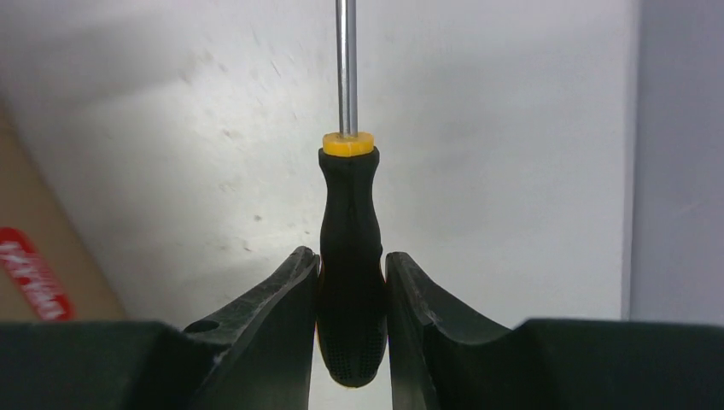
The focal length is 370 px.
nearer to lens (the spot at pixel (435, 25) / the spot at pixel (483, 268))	The spot at pixel (435, 25)
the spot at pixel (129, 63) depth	269 mm
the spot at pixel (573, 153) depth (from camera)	302 mm
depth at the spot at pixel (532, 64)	279 mm
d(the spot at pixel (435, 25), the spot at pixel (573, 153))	153 mm
